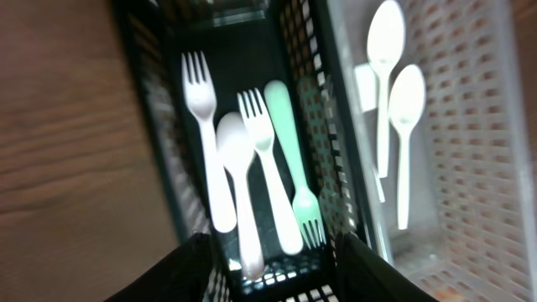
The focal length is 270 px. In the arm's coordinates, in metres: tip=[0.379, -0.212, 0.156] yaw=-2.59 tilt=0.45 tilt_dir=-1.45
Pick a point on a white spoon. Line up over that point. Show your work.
White spoon: at (237, 184)
Where the gripper would land: (234, 179)
Gap right in the picture ≈ 0.003 m
Gap up in the picture ≈ -0.004 m
Picture right, in the arm's axes = (cos(yaw), sin(yaw)) = (cos(-2.59), sin(-2.59)) = (-0.852, -0.524)
Picture up, in the arm's axes = (-sin(yaw), cos(yaw)) = (0.524, -0.852)
Move = gap right · picture right + gap up · picture up = 0.003 · (-0.852, -0.524) + (-0.004) · (0.524, -0.852) = (-0.005, 0.002) m
Target = tip + move = (0.379, -0.212) + (-0.005, 0.002) = (0.374, -0.210) m
Length of the move = √((-0.005)² + 0.002²) = 0.005 m
Lined up before moving (within 0.02 m)? 0.005 < 0.02, so yes
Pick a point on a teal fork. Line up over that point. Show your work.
Teal fork: at (293, 159)
Where the gripper would land: (234, 179)
Gap right in the picture ≈ 0.054 m
Gap up in the picture ≈ 0.019 m
Picture right, in the arm's axes = (cos(yaw), sin(yaw)) = (cos(-2.59), sin(-2.59)) = (-0.852, -0.524)
Picture up, in the arm's axes = (-sin(yaw), cos(yaw)) = (0.524, -0.852)
Move = gap right · picture right + gap up · picture up = 0.054 · (-0.852, -0.524) + 0.019 · (0.524, -0.852) = (-0.036, -0.044) m
Target = tip + move = (0.379, -0.212) + (-0.036, -0.044) = (0.343, -0.256) m
Length of the move = √((-0.036)² + (-0.044)²) = 0.057 m
Lined up before moving (within 0.02 m)? 0.057 ≥ 0.02, so no
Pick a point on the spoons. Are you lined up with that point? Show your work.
Spoons: at (407, 98)
Where the gripper would land: (234, 179)
Gap right in the picture ≈ 0.173 m
Gap up in the picture ≈ 0.080 m
Picture right, in the arm's axes = (cos(yaw), sin(yaw)) = (cos(-2.59), sin(-2.59)) = (-0.852, -0.524)
Picture up, in the arm's axes = (-sin(yaw), cos(yaw)) = (0.524, -0.852)
Move = gap right · picture right + gap up · picture up = 0.173 · (-0.852, -0.524) + 0.080 · (0.524, -0.852) = (-0.105, -0.159) m
Target = tip + move = (0.379, -0.212) + (-0.105, -0.159) = (0.274, -0.371) m
Length of the move = √((-0.105)² + (-0.159)²) = 0.191 m
Lined up (within 0.02 m)? 0.191 ≥ 0.02, so no
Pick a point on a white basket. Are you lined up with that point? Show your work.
White basket: at (470, 168)
Where the gripper would land: (234, 179)
Gap right in the picture ≈ 0.211 m
Gap up in the picture ≈ 0.013 m
Picture right, in the arm's axes = (cos(yaw), sin(yaw)) = (cos(-2.59), sin(-2.59)) = (-0.852, -0.524)
Picture up, in the arm's axes = (-sin(yaw), cos(yaw)) = (0.524, -0.852)
Move = gap right · picture right + gap up · picture up = 0.211 · (-0.852, -0.524) + 0.013 · (0.524, -0.852) = (-0.173, -0.122) m
Target = tip + move = (0.379, -0.212) + (-0.173, -0.122) = (0.206, -0.334) m
Length of the move = √((-0.173)² + (-0.122)²) = 0.212 m
Lined up (within 0.02 m)? 0.212 ≥ 0.02, so no
